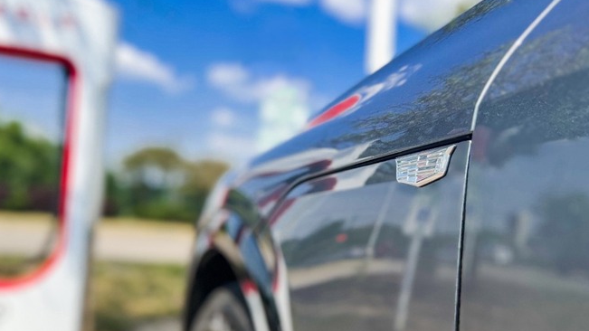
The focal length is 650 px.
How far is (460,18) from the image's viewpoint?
1550mm

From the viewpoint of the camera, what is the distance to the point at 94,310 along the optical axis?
272 inches

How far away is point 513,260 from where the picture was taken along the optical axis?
1.03 meters

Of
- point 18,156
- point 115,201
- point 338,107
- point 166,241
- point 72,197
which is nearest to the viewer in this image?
point 338,107

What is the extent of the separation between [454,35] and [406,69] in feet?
0.48

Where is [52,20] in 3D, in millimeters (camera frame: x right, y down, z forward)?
(-1609, -963, 4245)

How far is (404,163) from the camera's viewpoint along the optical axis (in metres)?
1.33

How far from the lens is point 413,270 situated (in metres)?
1.26

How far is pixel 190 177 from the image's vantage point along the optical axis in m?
21.1

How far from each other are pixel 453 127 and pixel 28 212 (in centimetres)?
1111

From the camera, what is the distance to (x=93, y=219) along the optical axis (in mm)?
4381

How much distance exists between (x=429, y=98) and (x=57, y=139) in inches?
163

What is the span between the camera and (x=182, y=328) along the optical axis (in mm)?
2861

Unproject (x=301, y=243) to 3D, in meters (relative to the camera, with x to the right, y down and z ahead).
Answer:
(0.02, 0.21, 1.74)

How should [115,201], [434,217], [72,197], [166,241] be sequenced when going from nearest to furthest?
1. [434,217]
2. [72,197]
3. [166,241]
4. [115,201]

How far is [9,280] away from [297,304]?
10.0 feet

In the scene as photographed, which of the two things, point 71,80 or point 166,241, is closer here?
point 71,80

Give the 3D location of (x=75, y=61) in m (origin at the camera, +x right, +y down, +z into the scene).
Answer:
(-1.48, -0.70, 4.35)

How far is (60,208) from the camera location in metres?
4.34

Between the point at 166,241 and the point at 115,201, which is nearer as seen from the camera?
the point at 166,241

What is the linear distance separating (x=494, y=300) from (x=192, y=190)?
20.1 meters

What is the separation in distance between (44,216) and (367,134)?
8171mm
